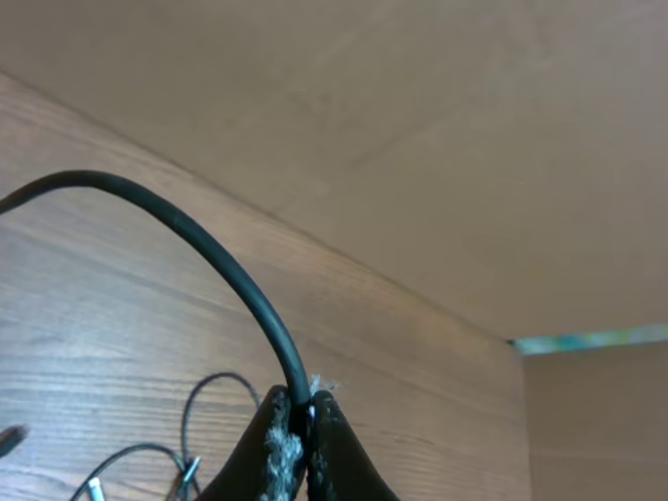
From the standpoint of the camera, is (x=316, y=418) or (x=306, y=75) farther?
(x=306, y=75)

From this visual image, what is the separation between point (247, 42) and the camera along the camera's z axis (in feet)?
1.397

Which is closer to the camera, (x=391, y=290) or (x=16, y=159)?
(x=16, y=159)

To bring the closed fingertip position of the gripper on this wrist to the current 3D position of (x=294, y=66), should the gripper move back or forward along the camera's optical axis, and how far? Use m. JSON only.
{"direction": "forward", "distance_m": 0.349}

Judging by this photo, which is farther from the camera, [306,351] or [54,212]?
[306,351]

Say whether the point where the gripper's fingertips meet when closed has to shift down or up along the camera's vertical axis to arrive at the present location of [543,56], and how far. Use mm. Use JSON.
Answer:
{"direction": "up", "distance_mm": 207}

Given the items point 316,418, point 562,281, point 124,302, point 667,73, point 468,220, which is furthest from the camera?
point 562,281

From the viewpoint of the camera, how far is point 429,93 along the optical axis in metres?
0.462

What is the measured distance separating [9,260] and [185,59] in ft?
0.886

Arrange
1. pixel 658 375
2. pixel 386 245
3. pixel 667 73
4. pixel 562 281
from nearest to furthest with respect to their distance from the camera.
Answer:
pixel 667 73 → pixel 386 245 → pixel 562 281 → pixel 658 375

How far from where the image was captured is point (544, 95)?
44.8cm

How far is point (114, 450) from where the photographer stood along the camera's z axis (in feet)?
1.480

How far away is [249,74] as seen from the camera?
45.9cm

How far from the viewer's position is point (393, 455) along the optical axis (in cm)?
71.9

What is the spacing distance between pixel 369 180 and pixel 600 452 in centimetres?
74.5

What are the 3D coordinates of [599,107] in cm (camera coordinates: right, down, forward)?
(25.9, -14.0, 45.5)

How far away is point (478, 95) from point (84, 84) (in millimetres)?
423

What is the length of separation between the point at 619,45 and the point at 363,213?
353 millimetres

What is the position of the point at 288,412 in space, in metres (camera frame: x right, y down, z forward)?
(-0.009, 0.030, 0.083)

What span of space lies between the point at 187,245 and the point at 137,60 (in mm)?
225

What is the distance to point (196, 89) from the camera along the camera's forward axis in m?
0.481

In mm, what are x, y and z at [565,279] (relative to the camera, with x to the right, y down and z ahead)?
(384, 48, 772)

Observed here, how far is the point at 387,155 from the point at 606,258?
0.398 m

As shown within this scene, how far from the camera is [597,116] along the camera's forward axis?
0.464m

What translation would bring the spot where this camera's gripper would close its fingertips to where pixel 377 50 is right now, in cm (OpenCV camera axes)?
(4.7, -22.0, 32.8)

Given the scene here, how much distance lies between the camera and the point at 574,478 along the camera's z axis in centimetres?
92.1

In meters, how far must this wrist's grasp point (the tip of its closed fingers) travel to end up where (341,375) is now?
0.619
